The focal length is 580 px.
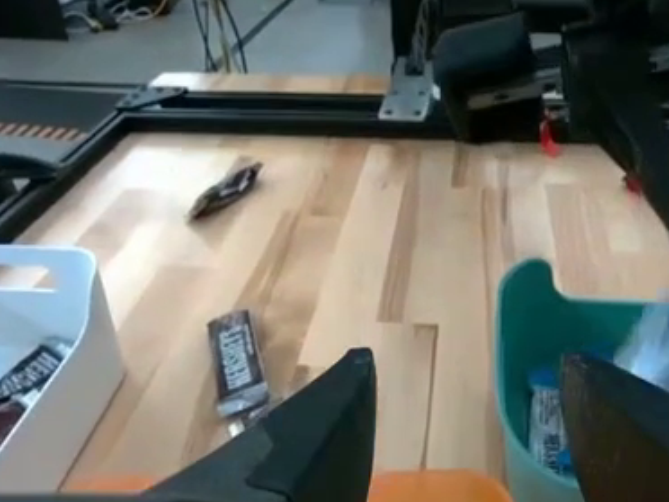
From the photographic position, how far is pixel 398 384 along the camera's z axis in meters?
0.352

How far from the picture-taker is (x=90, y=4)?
420.4 centimetres

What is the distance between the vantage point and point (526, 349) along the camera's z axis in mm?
328

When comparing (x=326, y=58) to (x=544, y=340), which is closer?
(x=544, y=340)

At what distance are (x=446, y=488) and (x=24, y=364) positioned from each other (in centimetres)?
27.6

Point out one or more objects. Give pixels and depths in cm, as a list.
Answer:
- dark bar (236,366): 36.2 cm

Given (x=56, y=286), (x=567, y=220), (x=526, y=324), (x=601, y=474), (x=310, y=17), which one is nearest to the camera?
(x=601, y=474)

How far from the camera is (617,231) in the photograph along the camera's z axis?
454mm

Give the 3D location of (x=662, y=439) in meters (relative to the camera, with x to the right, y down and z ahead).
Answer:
(0.040, 0.023, 0.065)

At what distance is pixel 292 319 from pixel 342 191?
0.562 ft

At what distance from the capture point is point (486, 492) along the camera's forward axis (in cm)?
22.3

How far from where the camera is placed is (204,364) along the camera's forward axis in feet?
1.259

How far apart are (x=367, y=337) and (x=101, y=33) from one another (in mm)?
4278

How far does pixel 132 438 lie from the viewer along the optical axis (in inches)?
13.49

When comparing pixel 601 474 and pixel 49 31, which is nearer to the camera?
pixel 601 474

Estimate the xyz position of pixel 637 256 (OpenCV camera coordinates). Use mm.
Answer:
(236, 4, 426)

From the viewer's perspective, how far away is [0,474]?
275 millimetres

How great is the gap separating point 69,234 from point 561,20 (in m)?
0.726
